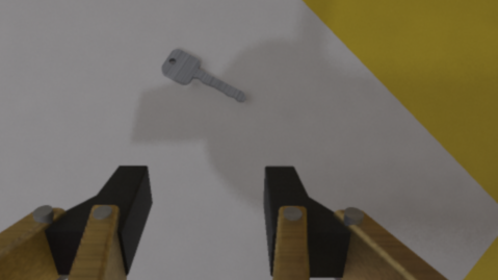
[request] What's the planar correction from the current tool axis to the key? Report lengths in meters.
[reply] Left: 0.016 meters and up: 0.006 meters
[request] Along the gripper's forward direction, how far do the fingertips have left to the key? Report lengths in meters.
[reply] ~0.096 meters
